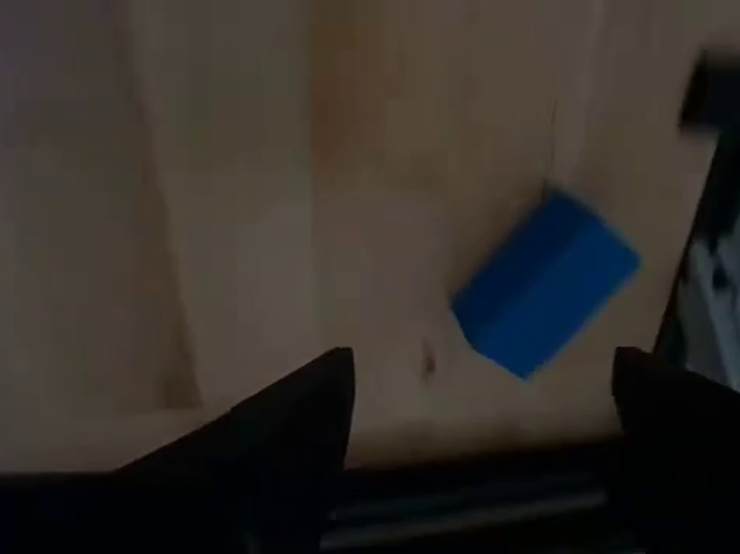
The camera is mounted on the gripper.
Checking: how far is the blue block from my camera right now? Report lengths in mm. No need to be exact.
From the viewpoint of this photo, the blue block is 186 mm away.

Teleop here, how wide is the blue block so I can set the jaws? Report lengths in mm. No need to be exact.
The real-world width of the blue block is close to 46 mm.

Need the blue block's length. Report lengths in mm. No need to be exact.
Lengthwise, the blue block comes in at around 67 mm.

